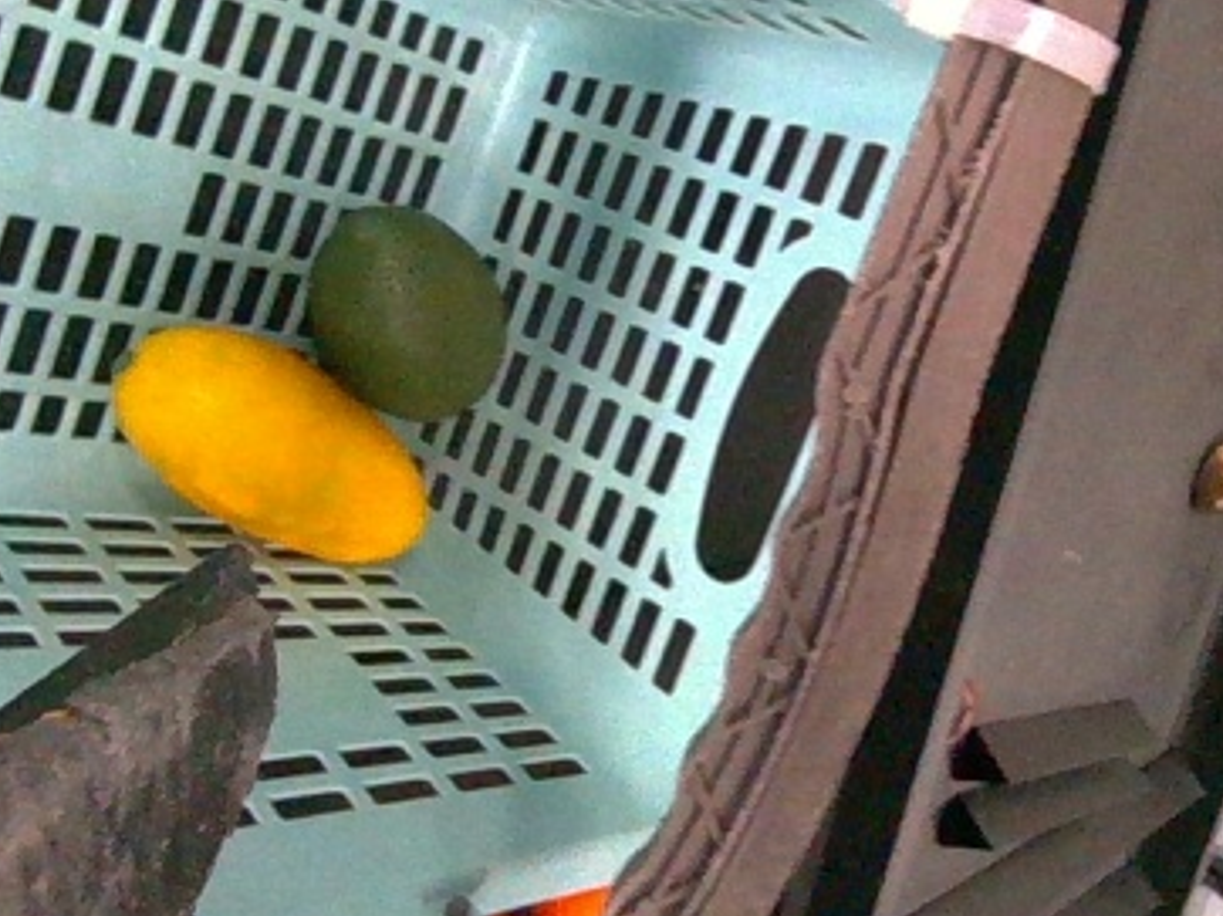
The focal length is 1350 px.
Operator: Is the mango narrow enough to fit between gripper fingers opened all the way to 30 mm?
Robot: no
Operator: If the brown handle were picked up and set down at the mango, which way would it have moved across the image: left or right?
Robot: left
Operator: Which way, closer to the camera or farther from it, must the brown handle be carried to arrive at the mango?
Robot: farther
